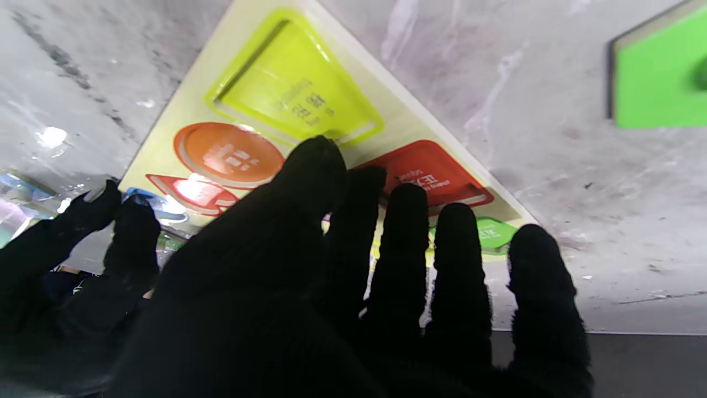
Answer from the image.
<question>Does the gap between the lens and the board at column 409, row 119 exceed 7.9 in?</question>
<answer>Nope.</answer>
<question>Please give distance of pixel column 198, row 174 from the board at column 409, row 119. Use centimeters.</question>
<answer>Close to 11.2 cm.</answer>
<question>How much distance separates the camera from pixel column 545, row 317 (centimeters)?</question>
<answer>The camera is 10.7 cm from pixel column 545, row 317.</answer>
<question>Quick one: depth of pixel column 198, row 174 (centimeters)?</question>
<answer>Close to 15.2 cm.</answer>
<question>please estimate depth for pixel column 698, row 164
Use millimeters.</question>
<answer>97 mm.</answer>
